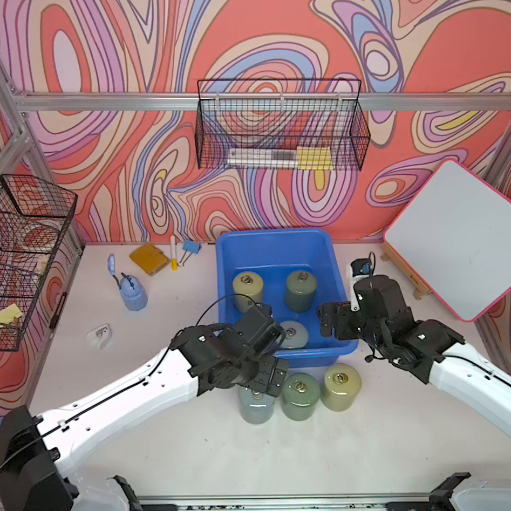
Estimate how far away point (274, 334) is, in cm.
58.8
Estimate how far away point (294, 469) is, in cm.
81.4
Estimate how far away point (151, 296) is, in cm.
110.3
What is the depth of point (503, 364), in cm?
100.9
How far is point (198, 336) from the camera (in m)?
0.534
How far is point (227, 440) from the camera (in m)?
0.853
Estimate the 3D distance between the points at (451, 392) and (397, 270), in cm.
67.3
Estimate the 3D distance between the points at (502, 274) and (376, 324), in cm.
46.7
